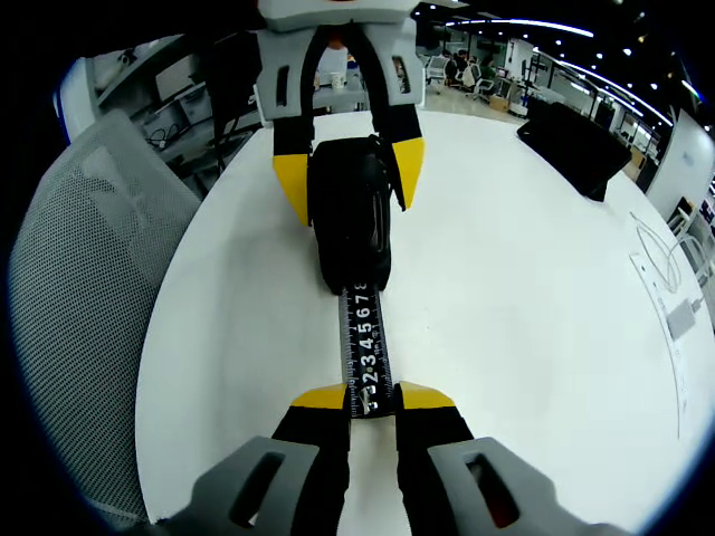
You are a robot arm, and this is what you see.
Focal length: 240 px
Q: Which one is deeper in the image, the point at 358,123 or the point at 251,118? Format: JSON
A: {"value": "point at 251,118"}
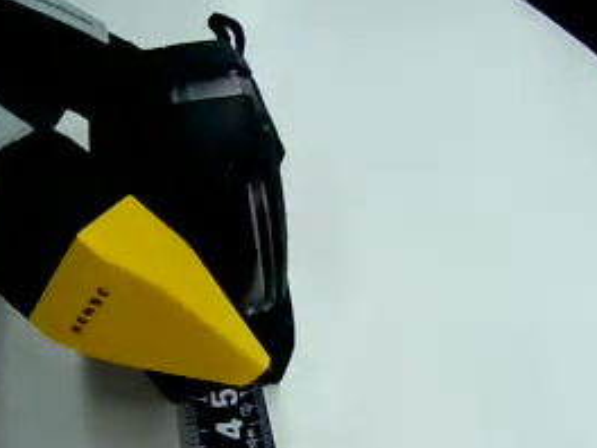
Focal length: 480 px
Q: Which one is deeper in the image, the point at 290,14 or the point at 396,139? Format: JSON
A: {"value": "point at 290,14"}
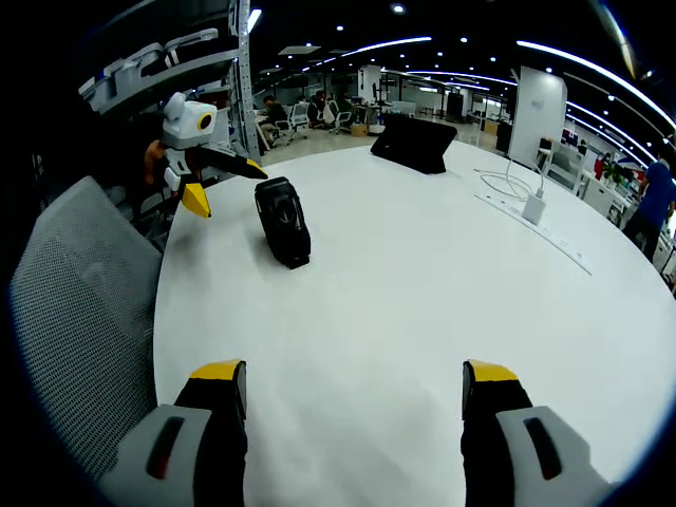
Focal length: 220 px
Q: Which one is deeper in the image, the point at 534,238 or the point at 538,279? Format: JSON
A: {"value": "point at 534,238"}
